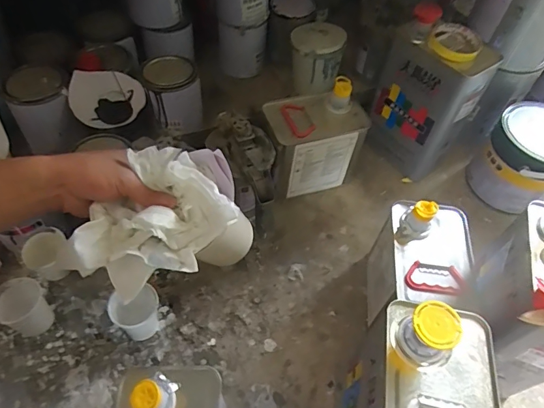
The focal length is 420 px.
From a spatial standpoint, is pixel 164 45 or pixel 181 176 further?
pixel 164 45

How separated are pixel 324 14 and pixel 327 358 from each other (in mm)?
741

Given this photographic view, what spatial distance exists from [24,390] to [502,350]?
2.100 feet

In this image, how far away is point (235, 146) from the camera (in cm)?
68.3

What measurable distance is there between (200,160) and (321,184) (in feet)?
1.36

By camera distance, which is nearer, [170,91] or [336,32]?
[170,91]

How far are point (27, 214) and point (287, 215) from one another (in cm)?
48.0

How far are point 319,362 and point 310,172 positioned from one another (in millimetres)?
328

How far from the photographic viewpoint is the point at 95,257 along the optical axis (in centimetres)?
37.8

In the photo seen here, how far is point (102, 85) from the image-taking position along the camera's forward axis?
2.366 feet

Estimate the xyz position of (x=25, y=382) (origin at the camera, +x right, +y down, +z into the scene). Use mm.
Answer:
(-354, 256, 599)

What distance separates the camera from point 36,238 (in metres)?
0.65

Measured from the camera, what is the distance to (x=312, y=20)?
2.985 feet

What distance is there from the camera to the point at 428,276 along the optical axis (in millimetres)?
575

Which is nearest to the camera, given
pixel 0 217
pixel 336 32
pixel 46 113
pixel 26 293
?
pixel 0 217

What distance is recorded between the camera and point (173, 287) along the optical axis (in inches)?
27.34

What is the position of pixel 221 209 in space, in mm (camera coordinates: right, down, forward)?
(-48, 5, 395)

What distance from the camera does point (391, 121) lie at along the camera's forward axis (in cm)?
83.7

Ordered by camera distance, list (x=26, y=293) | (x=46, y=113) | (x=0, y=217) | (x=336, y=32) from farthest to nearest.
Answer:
(x=336, y=32) > (x=46, y=113) > (x=26, y=293) > (x=0, y=217)

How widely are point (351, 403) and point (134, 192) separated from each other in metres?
0.44

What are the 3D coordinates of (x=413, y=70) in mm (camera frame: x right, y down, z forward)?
(250, -236, 737)

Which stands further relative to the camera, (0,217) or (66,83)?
(66,83)

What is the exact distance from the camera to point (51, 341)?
0.63 metres
